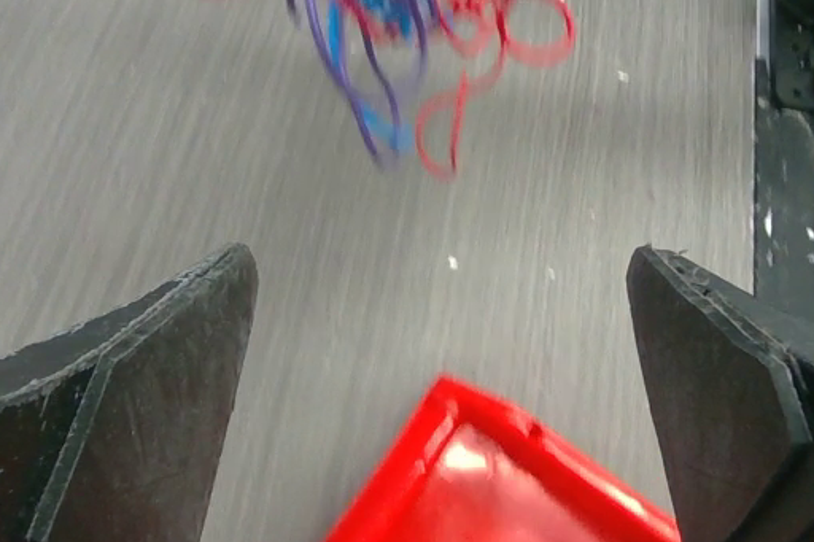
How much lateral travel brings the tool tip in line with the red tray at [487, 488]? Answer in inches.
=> right by 0.6 inches
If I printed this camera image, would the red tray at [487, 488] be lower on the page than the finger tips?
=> yes
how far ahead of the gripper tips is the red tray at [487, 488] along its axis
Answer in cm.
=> 2.9 centimetres
